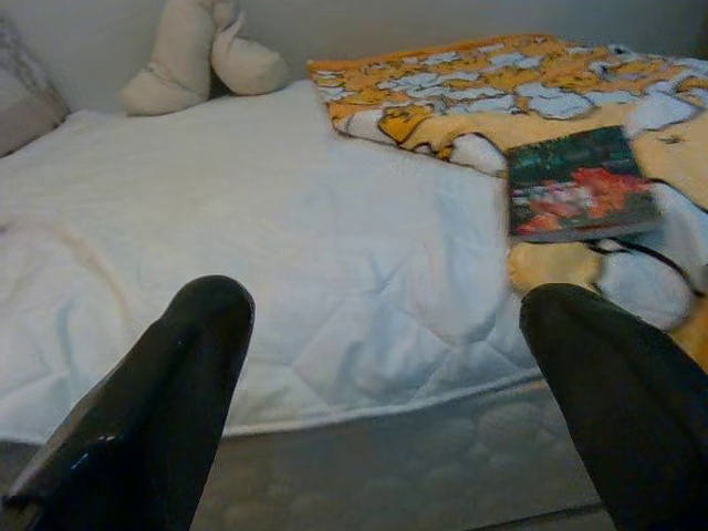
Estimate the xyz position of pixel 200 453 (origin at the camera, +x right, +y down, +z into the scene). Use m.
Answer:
(-0.027, 0.032, 0.077)

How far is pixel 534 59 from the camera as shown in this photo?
1.12 meters

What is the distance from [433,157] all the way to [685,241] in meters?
0.36

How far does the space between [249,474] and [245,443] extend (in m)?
0.04

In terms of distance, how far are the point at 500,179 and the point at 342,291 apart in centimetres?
27.2

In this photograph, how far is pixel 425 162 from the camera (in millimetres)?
679

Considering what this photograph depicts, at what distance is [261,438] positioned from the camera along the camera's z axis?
0.41 m

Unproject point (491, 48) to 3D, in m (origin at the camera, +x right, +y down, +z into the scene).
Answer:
(0.391, -0.640, 1.312)

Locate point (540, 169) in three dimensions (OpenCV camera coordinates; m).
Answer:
(0.215, -0.115, 0.531)

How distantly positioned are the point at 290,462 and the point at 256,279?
18.6 centimetres

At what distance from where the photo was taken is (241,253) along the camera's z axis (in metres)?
0.53

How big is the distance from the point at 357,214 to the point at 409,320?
0.621ft

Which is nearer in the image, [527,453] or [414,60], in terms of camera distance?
[527,453]

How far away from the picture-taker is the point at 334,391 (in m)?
0.40

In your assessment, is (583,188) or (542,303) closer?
(542,303)

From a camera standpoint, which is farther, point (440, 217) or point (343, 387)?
point (440, 217)

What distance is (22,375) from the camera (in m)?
0.41

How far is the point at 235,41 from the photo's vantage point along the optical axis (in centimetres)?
122.2

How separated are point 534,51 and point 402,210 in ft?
3.00

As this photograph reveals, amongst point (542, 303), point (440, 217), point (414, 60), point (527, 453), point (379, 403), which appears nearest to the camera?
point (542, 303)

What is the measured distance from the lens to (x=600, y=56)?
1.04 m

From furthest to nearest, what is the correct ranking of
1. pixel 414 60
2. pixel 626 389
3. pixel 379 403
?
1. pixel 414 60
2. pixel 379 403
3. pixel 626 389

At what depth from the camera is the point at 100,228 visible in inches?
24.63
